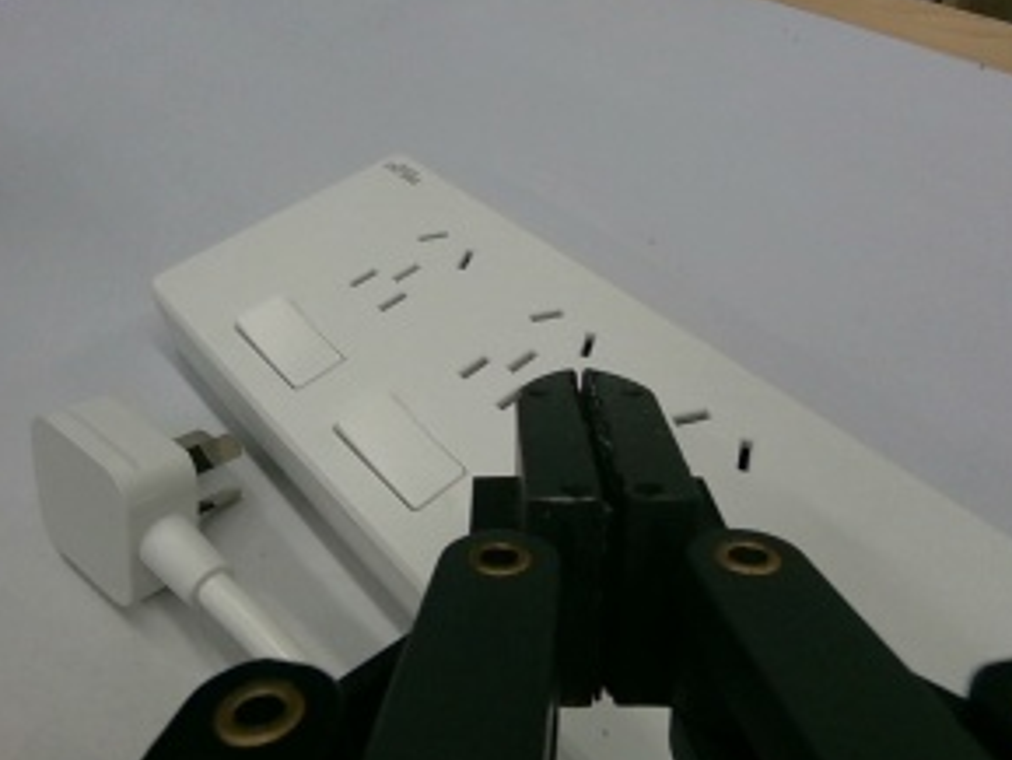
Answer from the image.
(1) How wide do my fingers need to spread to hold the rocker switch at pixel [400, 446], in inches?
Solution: About 0.5 in, judging by the image.
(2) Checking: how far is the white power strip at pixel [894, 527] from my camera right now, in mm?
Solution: I'd say 141 mm.
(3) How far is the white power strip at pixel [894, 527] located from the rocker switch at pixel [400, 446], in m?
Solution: My estimate is 0.097 m.
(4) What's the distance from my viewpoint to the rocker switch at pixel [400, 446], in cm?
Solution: Roughly 15.8 cm from the viewpoint.
